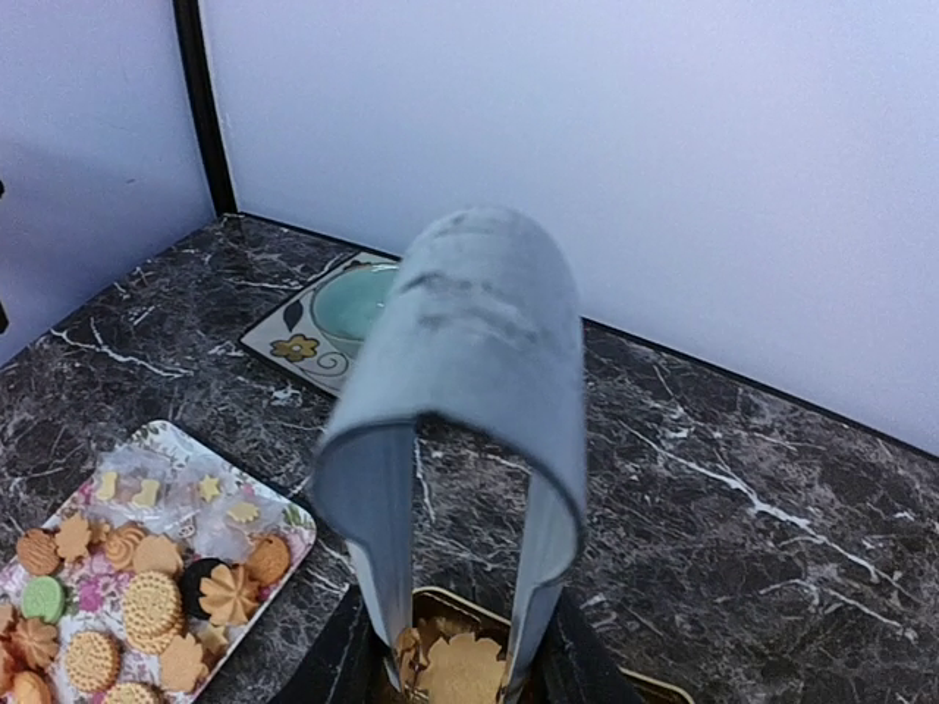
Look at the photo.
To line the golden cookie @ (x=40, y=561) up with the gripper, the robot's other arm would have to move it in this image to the right.
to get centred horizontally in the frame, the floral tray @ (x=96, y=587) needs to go right.
